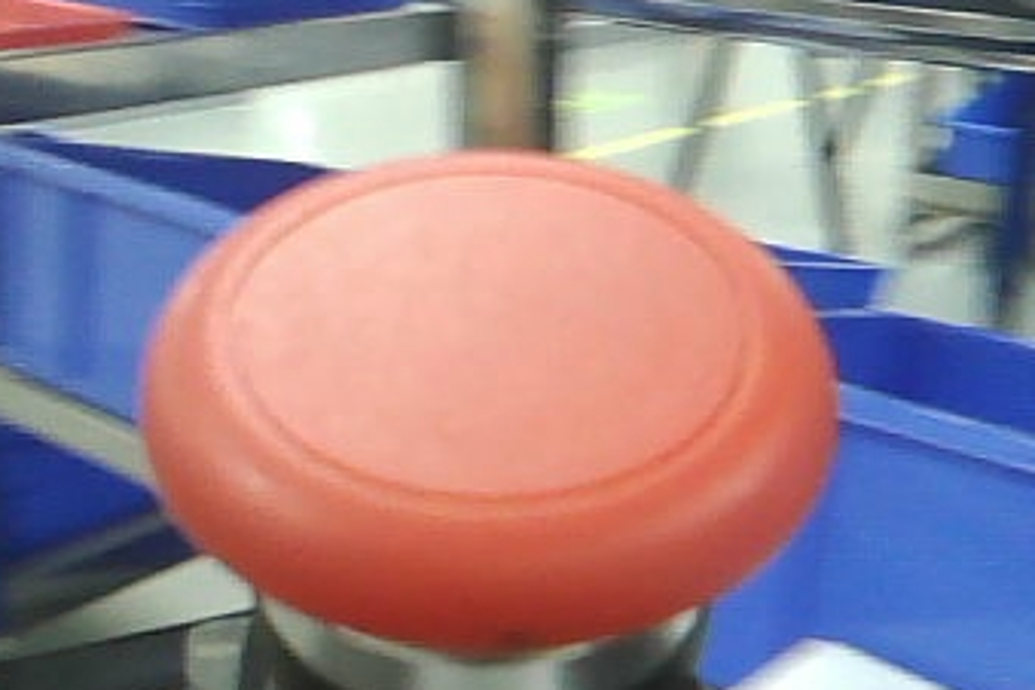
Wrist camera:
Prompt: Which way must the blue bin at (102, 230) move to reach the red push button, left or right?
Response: right

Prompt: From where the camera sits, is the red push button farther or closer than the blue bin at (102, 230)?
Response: closer

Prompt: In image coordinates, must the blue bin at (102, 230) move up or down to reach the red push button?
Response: down

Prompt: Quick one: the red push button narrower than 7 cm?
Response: Yes.

